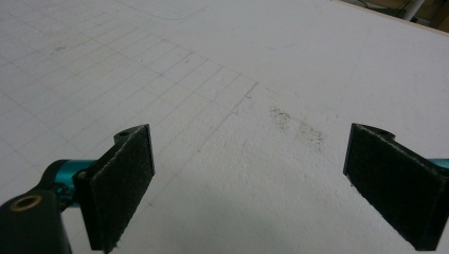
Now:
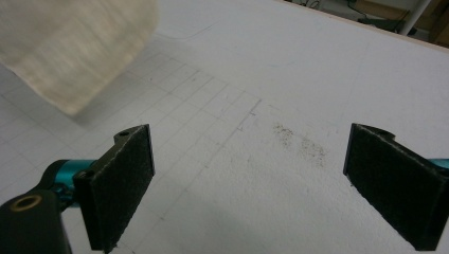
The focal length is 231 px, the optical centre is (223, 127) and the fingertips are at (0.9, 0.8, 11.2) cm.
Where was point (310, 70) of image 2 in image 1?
[310, 53]
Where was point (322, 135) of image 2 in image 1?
[321, 120]
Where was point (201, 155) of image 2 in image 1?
[193, 138]
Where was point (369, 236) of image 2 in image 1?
[368, 223]
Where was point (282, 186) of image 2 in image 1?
[278, 171]
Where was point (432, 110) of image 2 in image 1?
[435, 96]
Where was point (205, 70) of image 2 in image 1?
[200, 52]
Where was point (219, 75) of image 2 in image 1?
[214, 57]
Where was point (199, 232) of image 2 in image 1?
[190, 218]
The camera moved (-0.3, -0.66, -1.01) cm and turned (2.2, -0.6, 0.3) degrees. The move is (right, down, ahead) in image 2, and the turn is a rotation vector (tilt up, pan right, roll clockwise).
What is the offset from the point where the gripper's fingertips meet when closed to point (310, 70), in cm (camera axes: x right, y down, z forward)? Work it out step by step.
Same point in image 1: (310, 53)
Lens distortion: small
With the camera's turn undone = (310, 53) rotated by (-2.2, 0.6, -0.3) degrees = (311, 62)
Disparity in y = 62 - 70 = -8 px, too small to triangulate
Estimated depth ≈ 27.3 cm
Right of the camera = (x - centre x) * depth / focal length = (310 - 223) * 27.3 / 231 = 10.3 cm
Down from the camera = (y - centre y) * depth / focal length = (70 - 127) * 27.3 / 231 = -6.7 cm
Offset = (right, down, depth) - fingertips = (10.3, -6.7, 27.3) - (0.9, 0.8, 11.2) = (9.4, -7.5, 16.1) cm
Between the fingers? no
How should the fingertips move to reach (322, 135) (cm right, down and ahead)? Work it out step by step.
Same point in image 1: (321, 120)
Lens distortion: small
With the camera's turn undone = (321, 120) rotated by (-2.2, 0.6, -0.3) degrees = (324, 128)
Disparity in y = 128 - 135 = -7 px, too small to triangulate
Estimated depth ≈ 20.4 cm
Right of the camera = (x - centre x) * depth / focal length = (322 - 223) * 20.4 / 231 = 8.7 cm
Down from the camera = (y - centre y) * depth / focal length = (135 - 127) * 20.4 / 231 = 0.7 cm
Offset = (right, down, depth) - fingertips = (8.7, 0.7, 20.4) - (0.9, 0.8, 11.2) = (7.8, -0.1, 9.2) cm
Between the fingers? no
